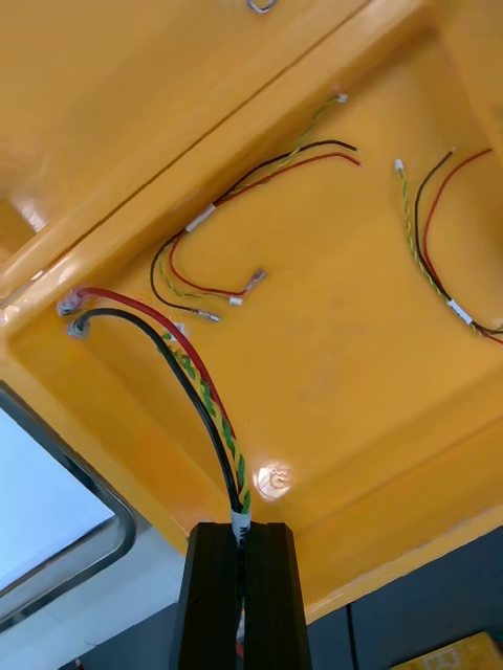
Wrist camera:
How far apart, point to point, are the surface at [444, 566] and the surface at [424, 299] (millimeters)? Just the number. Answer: 1367
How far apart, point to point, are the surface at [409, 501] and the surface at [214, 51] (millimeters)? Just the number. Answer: 340
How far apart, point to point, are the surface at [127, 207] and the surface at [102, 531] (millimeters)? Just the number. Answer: 274
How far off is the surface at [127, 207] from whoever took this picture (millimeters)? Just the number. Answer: 213
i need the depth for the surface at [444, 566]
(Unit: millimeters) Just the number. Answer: 1303
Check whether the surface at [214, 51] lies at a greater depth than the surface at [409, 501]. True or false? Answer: False
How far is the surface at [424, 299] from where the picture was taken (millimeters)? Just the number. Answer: 294
